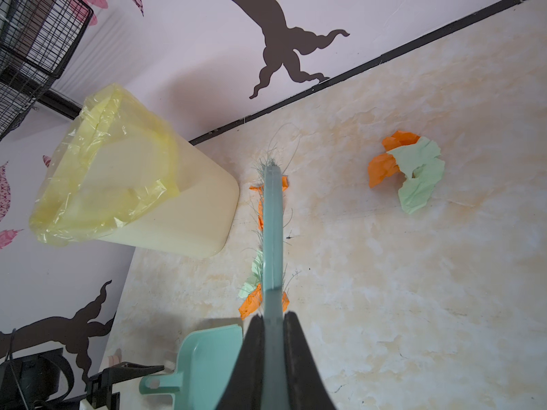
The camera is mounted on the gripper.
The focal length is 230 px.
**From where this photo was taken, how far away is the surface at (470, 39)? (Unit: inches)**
13.0 inches

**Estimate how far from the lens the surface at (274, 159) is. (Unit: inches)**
19.1 inches

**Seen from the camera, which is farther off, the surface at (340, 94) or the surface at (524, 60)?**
The surface at (340, 94)

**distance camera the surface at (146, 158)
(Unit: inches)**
12.8 inches

